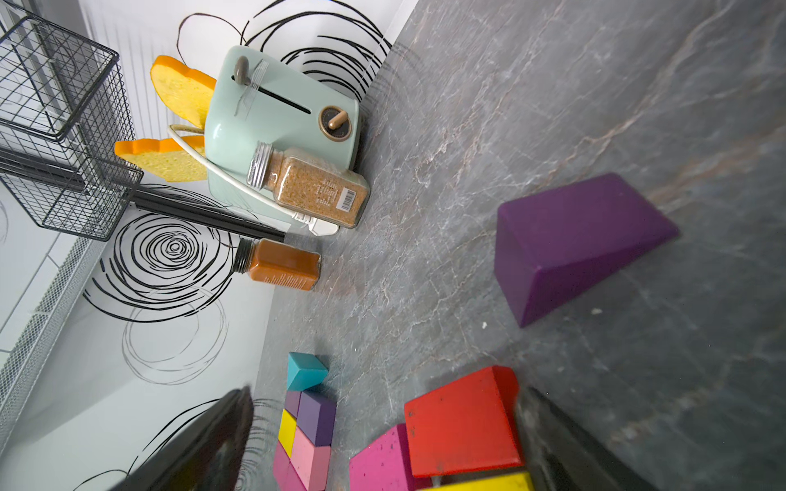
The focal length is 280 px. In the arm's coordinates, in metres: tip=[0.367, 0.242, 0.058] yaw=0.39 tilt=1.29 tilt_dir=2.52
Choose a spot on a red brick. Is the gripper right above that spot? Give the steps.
Red brick: at (463, 420)
Going straight down, the gripper lands at: (466, 402)
Error right in the image ≈ -0.002 m
Error up in the image ≈ -0.006 m
Image right, in the arm's axes = (cos(yaw), sin(yaw)) = (cos(0.39), sin(0.39)) = (0.925, 0.380)
Image up, in the arm's axes = (-sin(yaw), cos(yaw)) = (-0.380, 0.925)
Move = error right · image right + error up · image up = -0.002 · (0.925, 0.380) + (-0.006) · (-0.380, 0.925) = (0.000, -0.006) m
New position = tip + move = (0.367, 0.242) + (0.000, -0.006) = (0.367, 0.236) m
Length of the move = √(0.000² + (-0.006)²) = 0.006 m
Lined up (within 0.02 m)? 0.006 < 0.02, so yes
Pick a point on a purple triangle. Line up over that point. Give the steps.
Purple triangle: at (570, 242)
Going straight down, the gripper lands at: (466, 402)
Error right in the image ≈ 0.056 m
Error up in the image ≈ 0.041 m
Image right, in the arm's axes = (cos(yaw), sin(yaw)) = (cos(0.39), sin(0.39)) = (0.925, 0.380)
Image up, in the arm's axes = (-sin(yaw), cos(yaw)) = (-0.380, 0.925)
Move = error right · image right + error up · image up = 0.056 · (0.925, 0.380) + 0.041 · (-0.380, 0.925) = (0.036, 0.059) m
New position = tip + move = (0.367, 0.242) + (0.036, 0.059) = (0.403, 0.301) m
Length of the move = √(0.036² + 0.059²) = 0.069 m
Lined up before moving (within 0.02 m)? 0.069 ≥ 0.02, so no
